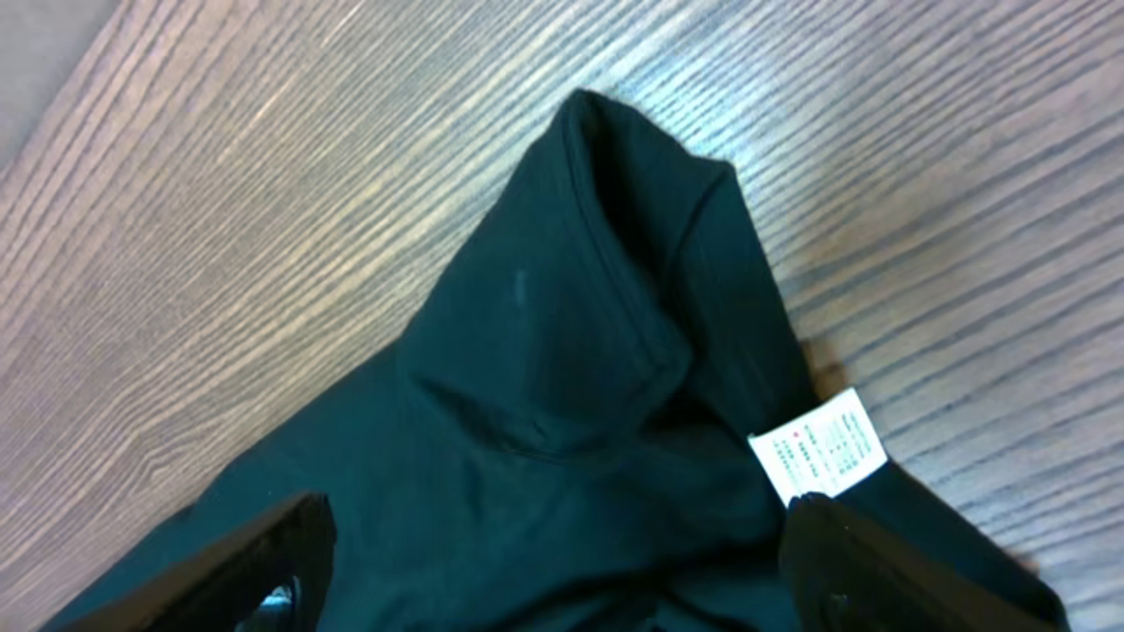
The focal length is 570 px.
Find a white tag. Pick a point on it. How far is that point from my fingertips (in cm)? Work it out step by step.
Where the fingertips would meet: at (555, 522), depth ≈ 9.5 cm
White tag: at (822, 450), depth ≈ 17.7 cm
Ahead = object depth - fingertip depth = 17.7 - 9.5 = 8.2 cm
Right of the fingertips ≈ 8.3 cm
Down from the fingertips ≈ 0.8 cm
Straight-line distance = √(ahead² + right² + down²) = √(8.2² + 8.3² + 0.8²) = 11.7 cm
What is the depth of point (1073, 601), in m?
0.174
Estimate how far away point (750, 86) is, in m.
0.177
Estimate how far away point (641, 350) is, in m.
0.188
